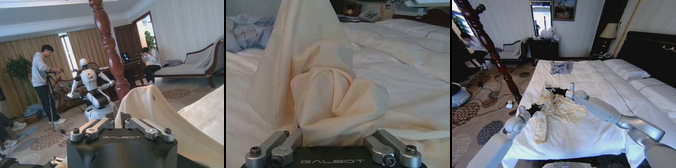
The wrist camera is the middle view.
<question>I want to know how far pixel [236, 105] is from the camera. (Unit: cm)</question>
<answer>52.7 cm</answer>
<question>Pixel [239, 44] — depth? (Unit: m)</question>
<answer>0.904 m</answer>
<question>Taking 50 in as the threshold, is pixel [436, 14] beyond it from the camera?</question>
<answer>Yes</answer>
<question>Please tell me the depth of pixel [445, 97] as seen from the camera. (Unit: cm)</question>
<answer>77.8 cm</answer>
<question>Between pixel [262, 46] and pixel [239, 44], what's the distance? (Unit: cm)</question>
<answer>11.4 cm</answer>
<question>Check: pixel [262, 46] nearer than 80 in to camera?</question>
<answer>Yes</answer>
